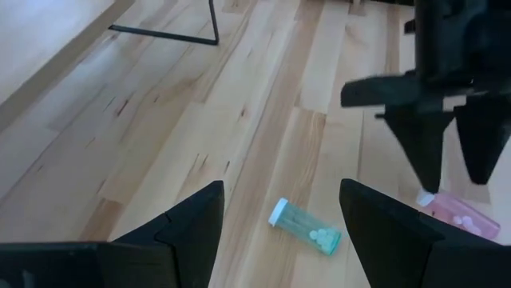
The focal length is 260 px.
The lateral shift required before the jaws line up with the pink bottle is 0.175 m right.
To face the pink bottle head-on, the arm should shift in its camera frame down.
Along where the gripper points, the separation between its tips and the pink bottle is 0.118 m.
